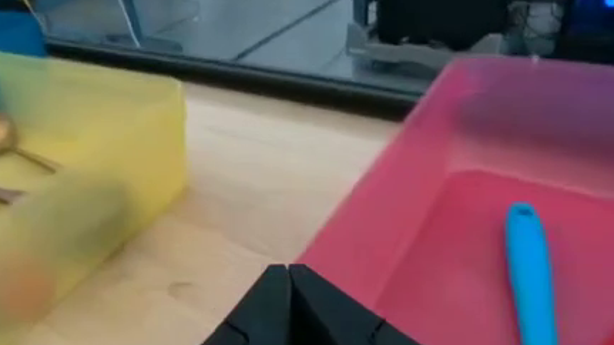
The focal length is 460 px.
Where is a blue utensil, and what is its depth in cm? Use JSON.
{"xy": [527, 248], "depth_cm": 20.8}
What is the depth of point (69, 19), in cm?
356.5
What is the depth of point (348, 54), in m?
2.44
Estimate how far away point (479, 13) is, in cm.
196.3
